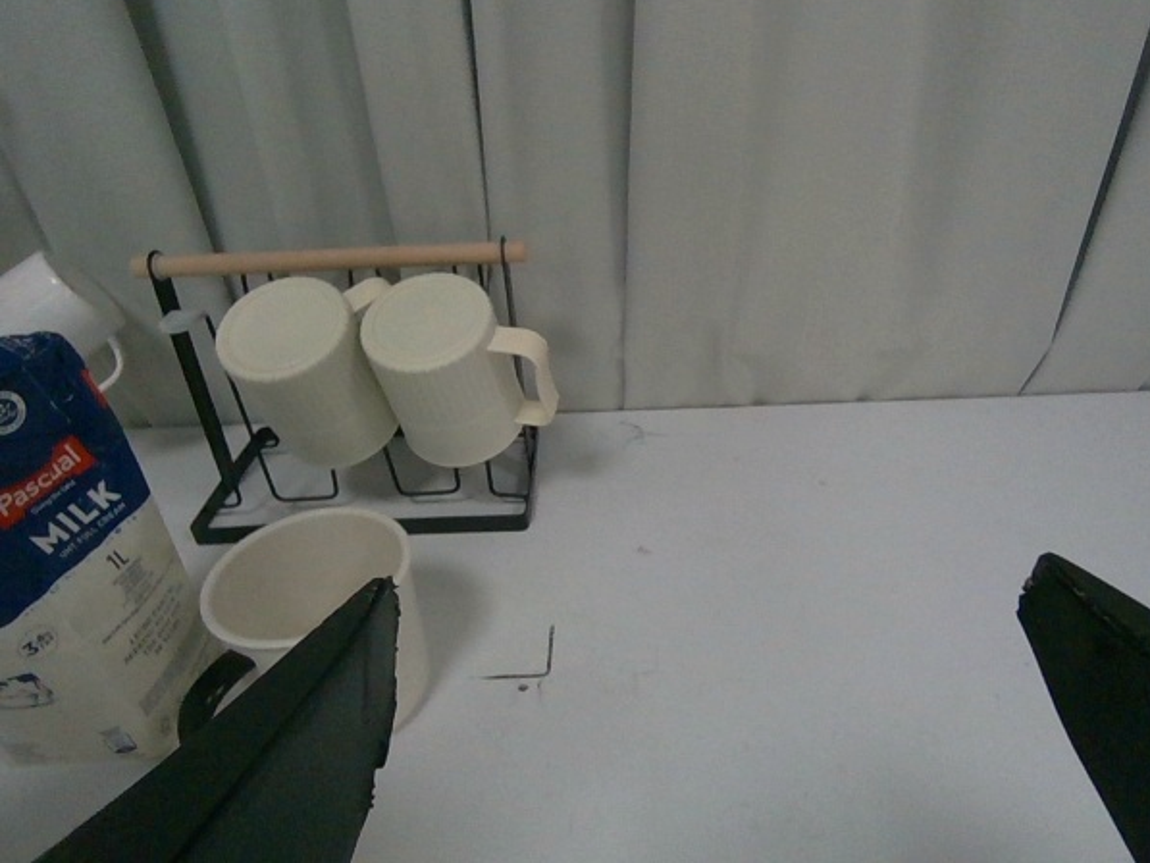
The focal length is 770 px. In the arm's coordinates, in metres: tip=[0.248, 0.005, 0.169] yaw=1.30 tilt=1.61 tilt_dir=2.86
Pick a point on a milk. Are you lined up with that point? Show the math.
Milk: pixel (78, 555)
Spot straight below the gripper: below the picture
Error right in the picture ≈ -0.228 m
Error up in the picture ≈ 0.165 m
Picture right, in the arm's axes = (cos(yaw), sin(yaw)) = (cos(1.30), sin(1.30)) = (0.267, 0.964)
Picture up, in the arm's axes = (-sin(yaw), cos(yaw)) = (-0.964, 0.267)
Move = error right × picture right + error up × picture up = -0.228 × (0.267, 0.964) + 0.165 × (-0.964, 0.267) = (-0.220, -0.176) m
Target = tip + move = (0.248, 0.005) + (-0.220, -0.176) = (0.028, -0.171) m
Distance to move = √((-0.220)² + (-0.176)²) = 0.282 m
Lined up (within 0.02 m)? 0.282 ≥ 0.02, so no
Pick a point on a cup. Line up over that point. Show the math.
Cup: pixel (311, 584)
Spot straight below the gripper: below the picture
Error right in the picture ≈ -0.172 m
Error up in the picture ≈ 0.229 m
Picture right, in the arm's axes = (cos(yaw), sin(yaw)) = (cos(1.30), sin(1.30)) = (0.267, 0.964)
Picture up, in the arm's axes = (-sin(yaw), cos(yaw)) = (-0.964, 0.267)
Move = error right × picture right + error up × picture up = -0.172 × (0.267, 0.964) + 0.229 × (-0.964, 0.267) = (-0.267, -0.105) m
Target = tip + move = (0.248, 0.005) + (-0.267, -0.105) = (-0.019, -0.100) m
Distance to move = √((-0.267)² + (-0.105)²) = 0.287 m
Lined up before moving (within 0.02 m)? 0.287 ≥ 0.02, so no
